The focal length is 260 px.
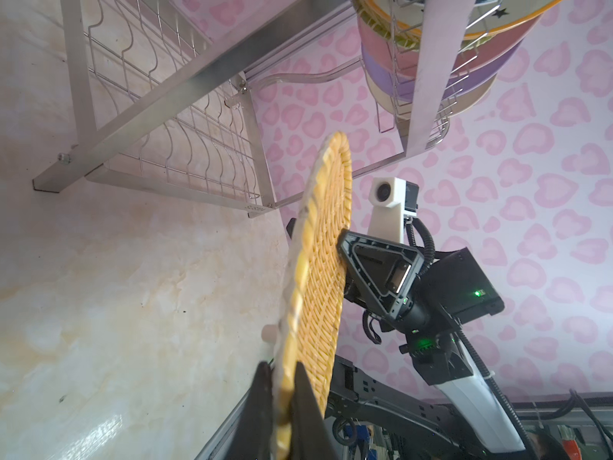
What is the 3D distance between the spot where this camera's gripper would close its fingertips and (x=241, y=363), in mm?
379

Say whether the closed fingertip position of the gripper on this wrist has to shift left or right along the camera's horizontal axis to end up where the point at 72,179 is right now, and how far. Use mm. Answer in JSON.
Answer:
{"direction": "left", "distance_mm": 203}

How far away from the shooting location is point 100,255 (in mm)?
249

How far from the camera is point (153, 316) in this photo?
0.290 m

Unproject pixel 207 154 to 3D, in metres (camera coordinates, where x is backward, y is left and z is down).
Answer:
(-0.475, 0.192, -0.136)

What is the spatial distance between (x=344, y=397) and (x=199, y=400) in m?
0.219

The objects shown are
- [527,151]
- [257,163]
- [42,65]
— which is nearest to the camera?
[42,65]

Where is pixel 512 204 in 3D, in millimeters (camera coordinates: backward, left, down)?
(-659, -479, -57)

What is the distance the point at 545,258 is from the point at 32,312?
2.932 ft

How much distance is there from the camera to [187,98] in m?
0.169

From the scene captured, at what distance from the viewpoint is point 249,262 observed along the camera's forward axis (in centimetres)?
52.7

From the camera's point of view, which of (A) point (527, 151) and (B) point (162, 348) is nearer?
(B) point (162, 348)

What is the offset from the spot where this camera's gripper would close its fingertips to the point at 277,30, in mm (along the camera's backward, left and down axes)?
(-50, 7, -156)

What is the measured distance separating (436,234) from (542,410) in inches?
16.26

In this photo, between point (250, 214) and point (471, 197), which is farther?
point (471, 197)

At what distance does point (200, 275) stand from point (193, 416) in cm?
17.1

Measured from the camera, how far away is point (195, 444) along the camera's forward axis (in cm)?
30.4

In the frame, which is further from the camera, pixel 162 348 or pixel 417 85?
pixel 162 348

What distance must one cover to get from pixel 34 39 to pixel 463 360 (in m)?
0.587

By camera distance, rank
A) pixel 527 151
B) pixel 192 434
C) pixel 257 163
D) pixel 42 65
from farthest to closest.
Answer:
pixel 527 151 > pixel 257 163 > pixel 192 434 > pixel 42 65

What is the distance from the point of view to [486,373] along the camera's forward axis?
37.5 cm

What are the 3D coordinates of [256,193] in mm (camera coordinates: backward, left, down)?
(-625, 128, -84)

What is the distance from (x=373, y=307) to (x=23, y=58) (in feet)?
1.332

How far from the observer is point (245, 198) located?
1.880ft

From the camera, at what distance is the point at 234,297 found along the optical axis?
0.449 meters

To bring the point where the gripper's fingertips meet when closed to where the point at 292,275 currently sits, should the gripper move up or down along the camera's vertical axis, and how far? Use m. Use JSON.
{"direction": "up", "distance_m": 0.035}

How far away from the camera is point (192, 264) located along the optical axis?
0.372 meters
